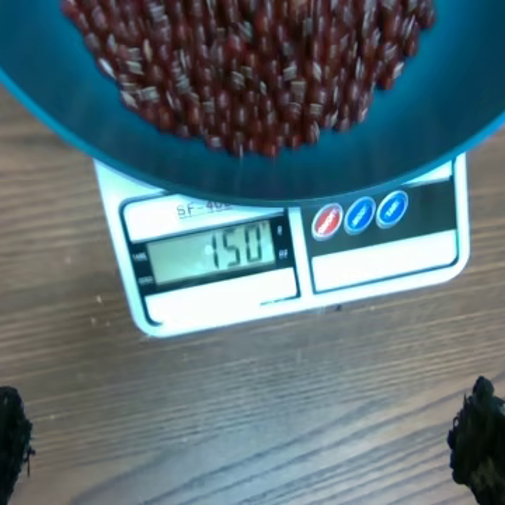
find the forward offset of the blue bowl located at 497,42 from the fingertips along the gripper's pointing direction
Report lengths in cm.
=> Around 7 cm forward.
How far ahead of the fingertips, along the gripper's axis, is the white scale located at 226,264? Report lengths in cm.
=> Around 10 cm to go.
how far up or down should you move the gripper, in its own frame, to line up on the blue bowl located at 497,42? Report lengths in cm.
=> Move 7 cm up.
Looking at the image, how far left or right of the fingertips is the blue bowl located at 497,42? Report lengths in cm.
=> It's 7 cm right.
